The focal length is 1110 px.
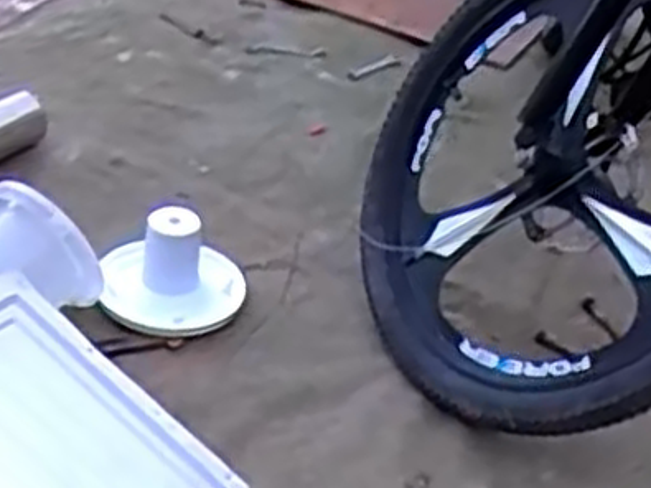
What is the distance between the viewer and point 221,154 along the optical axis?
5.313 feet

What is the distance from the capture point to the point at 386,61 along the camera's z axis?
1.825m

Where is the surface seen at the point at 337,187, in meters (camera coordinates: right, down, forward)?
(0.014, -0.078, 1.560)

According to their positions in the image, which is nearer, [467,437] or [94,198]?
[467,437]

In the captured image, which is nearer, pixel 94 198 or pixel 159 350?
pixel 159 350

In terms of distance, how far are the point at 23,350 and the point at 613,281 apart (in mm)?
736

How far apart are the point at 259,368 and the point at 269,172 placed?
0.408m

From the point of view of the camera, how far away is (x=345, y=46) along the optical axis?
1.876 meters

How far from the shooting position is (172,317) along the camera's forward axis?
1295mm

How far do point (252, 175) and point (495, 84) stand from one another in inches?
17.06

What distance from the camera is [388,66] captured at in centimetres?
181.3

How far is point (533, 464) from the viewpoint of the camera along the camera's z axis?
1152 mm

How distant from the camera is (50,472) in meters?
1.032

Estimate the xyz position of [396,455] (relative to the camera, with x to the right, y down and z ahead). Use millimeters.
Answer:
(74, 223, 1174)

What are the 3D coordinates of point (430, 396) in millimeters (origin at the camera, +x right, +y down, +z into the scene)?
(115, 168, 1234)

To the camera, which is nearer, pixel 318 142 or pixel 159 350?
pixel 159 350

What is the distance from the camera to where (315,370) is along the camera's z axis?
1.273 m

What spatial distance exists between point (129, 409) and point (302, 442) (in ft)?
0.617

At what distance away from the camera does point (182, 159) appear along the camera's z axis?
1600 mm

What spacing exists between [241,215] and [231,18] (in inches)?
20.90

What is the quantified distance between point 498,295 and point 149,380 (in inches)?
18.09
